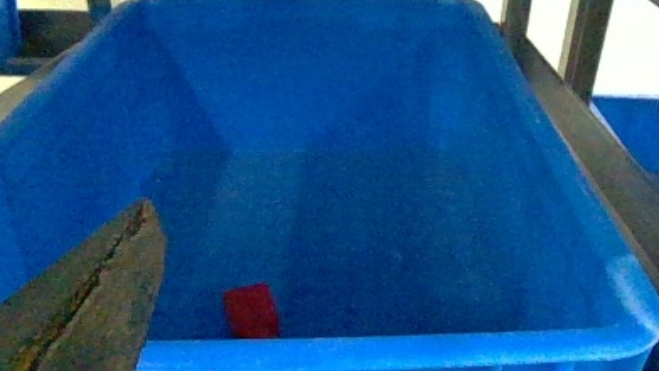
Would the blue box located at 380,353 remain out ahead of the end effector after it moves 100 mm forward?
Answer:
nope
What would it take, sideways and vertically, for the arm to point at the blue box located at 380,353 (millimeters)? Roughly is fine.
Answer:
7 mm to the left, 130 mm down
